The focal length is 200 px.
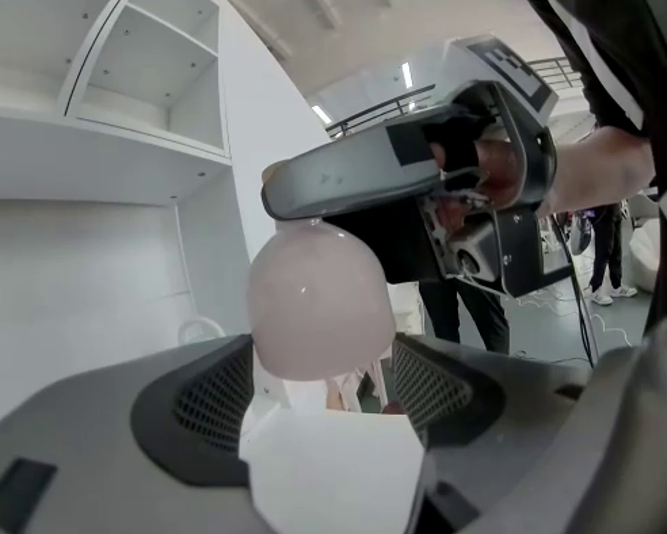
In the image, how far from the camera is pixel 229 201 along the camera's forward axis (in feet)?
1.176

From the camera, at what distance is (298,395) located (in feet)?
1.415

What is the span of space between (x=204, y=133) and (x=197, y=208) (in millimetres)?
174

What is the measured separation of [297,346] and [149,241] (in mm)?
532

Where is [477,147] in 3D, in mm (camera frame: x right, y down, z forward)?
(88, -68, 96)

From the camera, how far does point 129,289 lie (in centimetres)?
33.4

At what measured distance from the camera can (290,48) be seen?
2764mm

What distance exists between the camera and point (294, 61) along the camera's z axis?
298.6 cm

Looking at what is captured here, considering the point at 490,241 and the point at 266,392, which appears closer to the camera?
the point at 490,241

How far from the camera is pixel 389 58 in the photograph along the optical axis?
9.417 ft

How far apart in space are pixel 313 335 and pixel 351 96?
5.079 meters

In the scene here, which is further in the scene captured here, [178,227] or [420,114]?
[178,227]

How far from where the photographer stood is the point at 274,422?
0.356 meters

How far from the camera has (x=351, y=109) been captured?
3.754 meters

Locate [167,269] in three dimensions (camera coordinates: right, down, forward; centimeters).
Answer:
(-41.5, 1.7, 42.6)

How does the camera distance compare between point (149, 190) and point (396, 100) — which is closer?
point (149, 190)

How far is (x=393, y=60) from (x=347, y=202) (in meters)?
5.168

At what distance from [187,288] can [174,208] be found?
0.220 m

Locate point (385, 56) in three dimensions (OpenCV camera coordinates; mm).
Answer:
(1176, -4209, 2827)

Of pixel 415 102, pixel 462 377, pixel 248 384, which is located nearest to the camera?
pixel 462 377

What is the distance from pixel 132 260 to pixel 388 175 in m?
0.547

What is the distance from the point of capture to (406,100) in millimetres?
3349

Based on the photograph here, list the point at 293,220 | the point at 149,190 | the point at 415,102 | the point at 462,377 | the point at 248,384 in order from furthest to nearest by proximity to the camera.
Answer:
the point at 415,102 → the point at 149,190 → the point at 293,220 → the point at 248,384 → the point at 462,377
